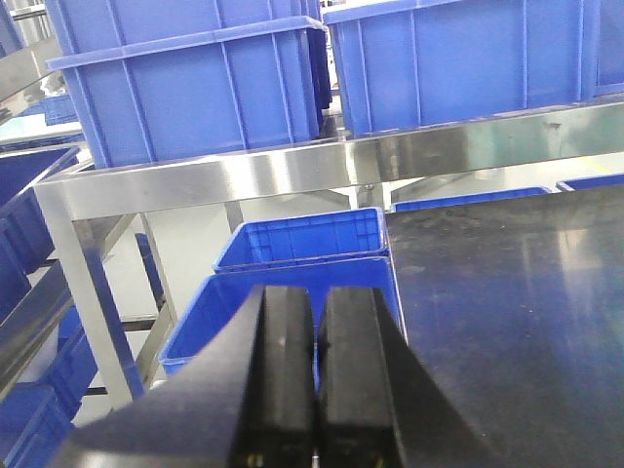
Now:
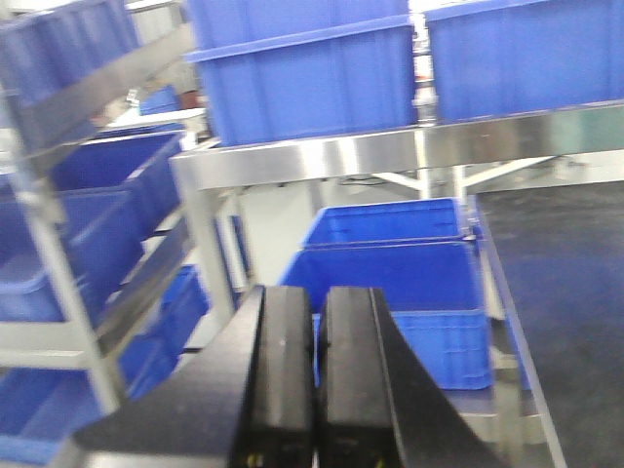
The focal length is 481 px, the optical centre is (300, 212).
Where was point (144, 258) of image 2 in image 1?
[25, 296]
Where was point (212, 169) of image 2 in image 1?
[84, 196]
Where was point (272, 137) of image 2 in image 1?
[155, 157]
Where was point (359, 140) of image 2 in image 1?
[256, 159]
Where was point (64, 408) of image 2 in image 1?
out of view
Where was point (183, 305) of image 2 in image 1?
[81, 343]
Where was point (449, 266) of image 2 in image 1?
[372, 283]
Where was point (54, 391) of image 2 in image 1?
out of view
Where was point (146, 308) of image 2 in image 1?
[27, 356]
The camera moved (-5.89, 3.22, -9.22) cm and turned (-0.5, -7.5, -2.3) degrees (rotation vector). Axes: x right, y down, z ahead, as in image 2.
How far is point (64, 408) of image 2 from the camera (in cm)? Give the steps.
Match in image 1: out of view, so can't triangulate
Depth ≈ 139.8 cm
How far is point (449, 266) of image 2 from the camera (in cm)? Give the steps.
Match in image 1: (372, 283)
Lens distortion: small
Corrected for the turn = (372, 283) rotated by (0.5, 7.5, 2.3) degrees = (435, 285)
Disparity in y = 285 − 266 = 19 px
Pixels from centre = 285 − 212 = 73 px
Depth = (focal length × move down − pixels from centre × move ahead) ÷ disparity = (481 × 3.22 − 73 × (-9.22)) ÷ 19 = (1548.82 − (-673.06)) ÷ 19 = 2221.88 ÷ 19 = 116.9 cm
